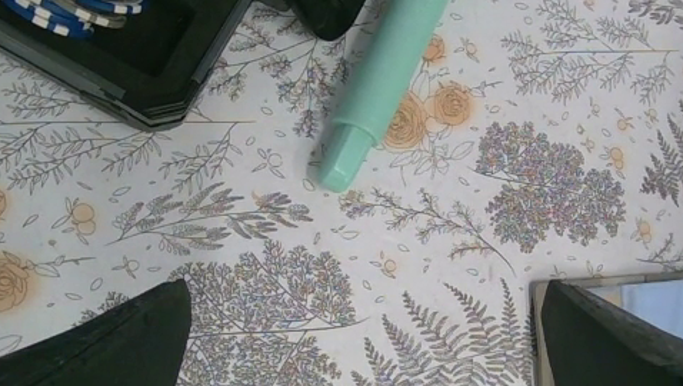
Which is the more faraway one, the spot at (147,23) or the mint-green pen-like tube at (413,30)? Answer in a sentence.
It's the mint-green pen-like tube at (413,30).
Distance between the spot at (400,147) and the mint-green pen-like tube at (413,30) please
Tell me briefly.
Approximately 3 inches.
Give the depth of the spot at (543,26) relative to the camera. Tell me briefly.
Approximately 17 inches.
If I'm looking through this camera, how far away is the spot at (109,186)? Answer in a sentence.
I'd say 13 inches.
Say whether the spot at (263,3) sits closer to the lens than the spot at (645,355) does.
nope
